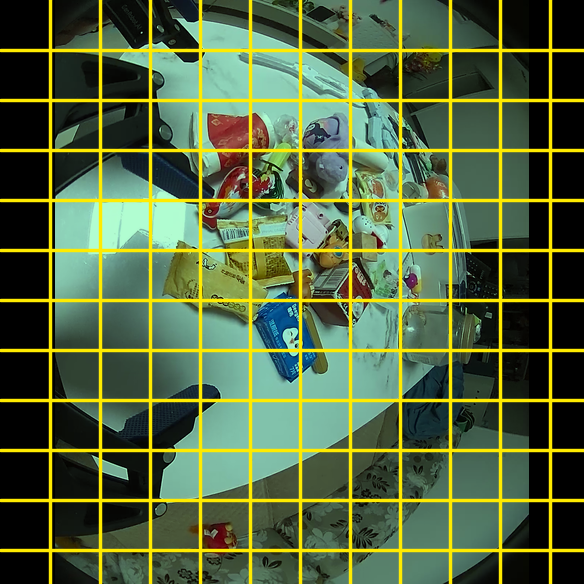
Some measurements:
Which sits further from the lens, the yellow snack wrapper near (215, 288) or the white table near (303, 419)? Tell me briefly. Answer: That would be the white table.
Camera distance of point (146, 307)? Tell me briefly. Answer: 16.9 cm, roughly.
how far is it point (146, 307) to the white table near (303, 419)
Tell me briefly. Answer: Best guess: 23.1 cm.
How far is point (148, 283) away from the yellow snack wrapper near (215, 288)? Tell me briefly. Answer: approx 6.2 cm
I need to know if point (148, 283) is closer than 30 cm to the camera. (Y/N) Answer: Y
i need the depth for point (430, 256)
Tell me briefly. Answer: I'd say 37.0 cm.
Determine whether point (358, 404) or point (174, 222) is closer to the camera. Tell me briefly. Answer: Point (174, 222) is nearer.
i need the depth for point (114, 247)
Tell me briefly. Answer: Estimated at 15.2 cm.
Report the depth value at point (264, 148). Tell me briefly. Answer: The depth is 18.8 cm.
